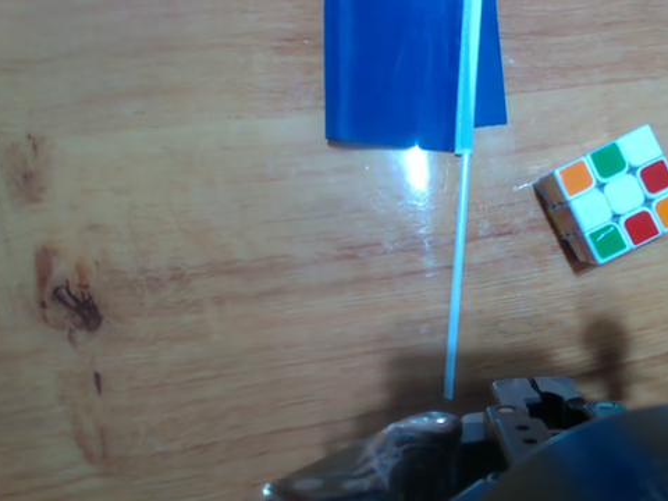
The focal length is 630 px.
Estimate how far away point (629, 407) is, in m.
0.39
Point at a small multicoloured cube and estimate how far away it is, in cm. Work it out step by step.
Position in the image: (614, 199)
Endpoints: (591, 153), (637, 247)
Span in pixels = √((637 − 591)² + (247 − 153)²) = 105 px
Actual span ≈ 5.4 cm
Distance = focal length × actual span / span in pixels = 630 × 5.4 / 105 = 32.4 cm
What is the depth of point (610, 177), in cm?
32.6
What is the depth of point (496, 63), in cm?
37.6
